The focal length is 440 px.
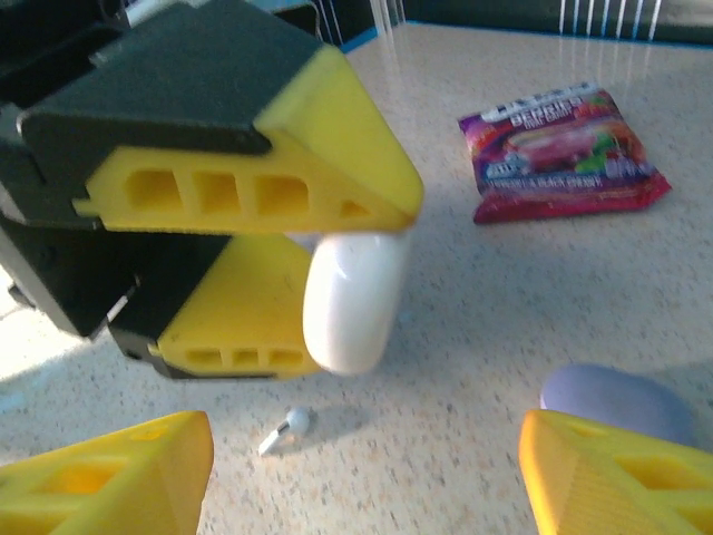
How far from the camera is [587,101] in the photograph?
0.336m

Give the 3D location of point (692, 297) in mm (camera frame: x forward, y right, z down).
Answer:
(247, 192, 14)

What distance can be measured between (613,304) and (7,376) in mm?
457

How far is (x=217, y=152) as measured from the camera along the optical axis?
73mm

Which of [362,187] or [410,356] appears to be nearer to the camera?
[362,187]

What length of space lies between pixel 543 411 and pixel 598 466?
2.1cm

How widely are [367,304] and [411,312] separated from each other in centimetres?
20.5

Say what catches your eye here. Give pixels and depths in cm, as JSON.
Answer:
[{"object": "white case", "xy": [350, 297], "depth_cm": 9.1}]

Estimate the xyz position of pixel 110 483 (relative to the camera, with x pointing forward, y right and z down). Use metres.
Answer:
(0.063, -0.036, 0.031)

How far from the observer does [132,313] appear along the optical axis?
127 millimetres

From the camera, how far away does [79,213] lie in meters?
0.082

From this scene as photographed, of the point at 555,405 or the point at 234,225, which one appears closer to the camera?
the point at 234,225

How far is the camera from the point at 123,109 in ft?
0.228

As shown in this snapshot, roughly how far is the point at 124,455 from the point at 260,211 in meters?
0.048

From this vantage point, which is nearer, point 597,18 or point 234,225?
point 234,225

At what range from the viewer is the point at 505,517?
0.196 meters

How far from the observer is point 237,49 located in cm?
8.5

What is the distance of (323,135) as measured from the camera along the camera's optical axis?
0.262ft
